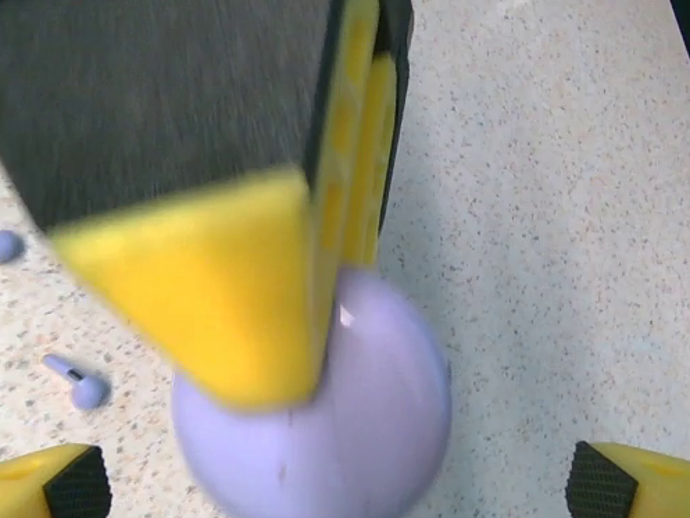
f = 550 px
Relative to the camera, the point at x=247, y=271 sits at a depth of 2.6 in.
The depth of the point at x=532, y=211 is 16.6 in.
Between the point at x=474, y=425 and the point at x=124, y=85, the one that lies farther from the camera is the point at x=474, y=425.
